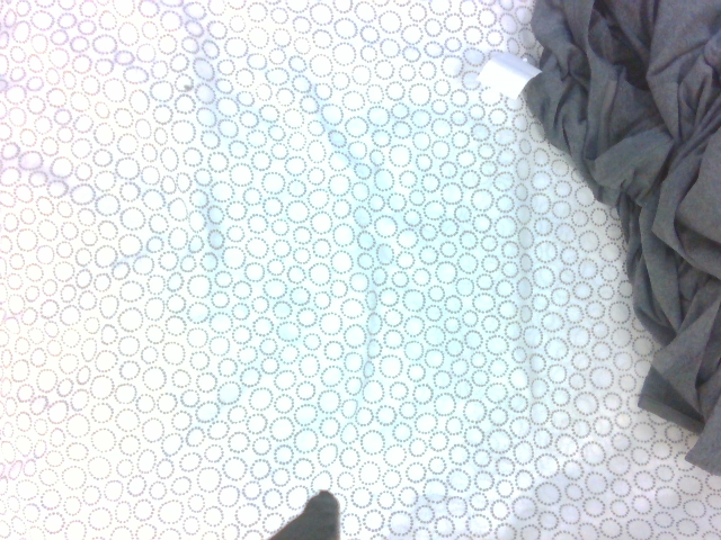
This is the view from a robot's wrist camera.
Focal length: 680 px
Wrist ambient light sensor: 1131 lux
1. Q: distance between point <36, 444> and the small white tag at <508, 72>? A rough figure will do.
Between point <36, 444> and the small white tag at <508, 72>, the distance is 442 mm.
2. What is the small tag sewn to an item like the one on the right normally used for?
Showing brand, size or care information
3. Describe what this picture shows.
A crumpled dark grey cloth with a white tag lies at the right on a white sheet printed with circles, and a dark tip pokes in at the bottom edge.
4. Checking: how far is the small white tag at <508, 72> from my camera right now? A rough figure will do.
The range from the camera to the small white tag at <508, 72> is 493 mm.
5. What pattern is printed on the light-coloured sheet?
Small dotted circles
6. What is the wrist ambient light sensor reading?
1131 lux
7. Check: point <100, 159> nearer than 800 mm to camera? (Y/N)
Y
